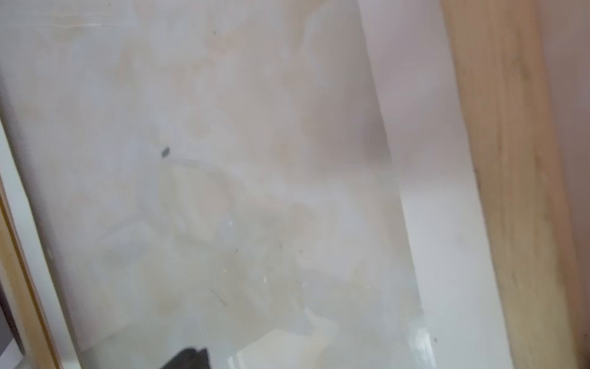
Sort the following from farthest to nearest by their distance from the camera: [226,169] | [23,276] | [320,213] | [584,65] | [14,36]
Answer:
[23,276] → [14,36] → [226,169] → [320,213] → [584,65]

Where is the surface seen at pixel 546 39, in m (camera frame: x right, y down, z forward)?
(0.055, -0.030, 0.077)

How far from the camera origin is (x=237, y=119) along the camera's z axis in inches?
6.02

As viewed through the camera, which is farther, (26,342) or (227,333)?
(26,342)

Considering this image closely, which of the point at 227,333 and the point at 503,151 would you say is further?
the point at 227,333

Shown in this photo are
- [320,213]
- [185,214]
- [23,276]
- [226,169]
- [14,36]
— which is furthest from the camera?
[23,276]

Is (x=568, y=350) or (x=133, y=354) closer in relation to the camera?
(x=568, y=350)

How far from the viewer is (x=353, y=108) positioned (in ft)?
0.39

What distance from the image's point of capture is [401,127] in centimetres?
10.5

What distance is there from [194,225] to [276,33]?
0.303ft

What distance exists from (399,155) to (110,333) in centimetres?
23.5

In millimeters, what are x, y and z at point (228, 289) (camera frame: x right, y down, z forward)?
(-25, 40, 187)

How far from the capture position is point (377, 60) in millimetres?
105

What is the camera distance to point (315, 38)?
12.0 cm

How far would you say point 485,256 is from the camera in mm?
97

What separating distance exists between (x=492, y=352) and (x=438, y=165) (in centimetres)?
5.0

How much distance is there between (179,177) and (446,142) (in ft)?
0.41

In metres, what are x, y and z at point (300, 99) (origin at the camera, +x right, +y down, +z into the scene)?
(0.002, -0.026, 0.131)

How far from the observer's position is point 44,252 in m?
0.30

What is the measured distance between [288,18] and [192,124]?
2.54 inches

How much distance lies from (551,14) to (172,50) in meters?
0.14

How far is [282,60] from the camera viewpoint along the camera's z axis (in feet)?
0.43

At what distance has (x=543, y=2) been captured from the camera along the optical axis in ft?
0.25
